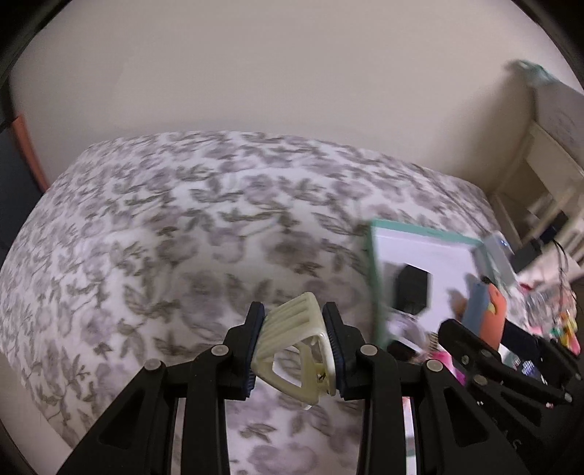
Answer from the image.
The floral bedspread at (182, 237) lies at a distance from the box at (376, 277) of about 262 millimeters.
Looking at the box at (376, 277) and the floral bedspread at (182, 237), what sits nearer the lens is the box.
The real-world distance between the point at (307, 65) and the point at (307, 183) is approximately 269 millimeters.
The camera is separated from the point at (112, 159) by 419 millimeters.
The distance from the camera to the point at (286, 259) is 283 millimeters.
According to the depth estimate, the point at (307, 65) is 343 millimeters from the camera.
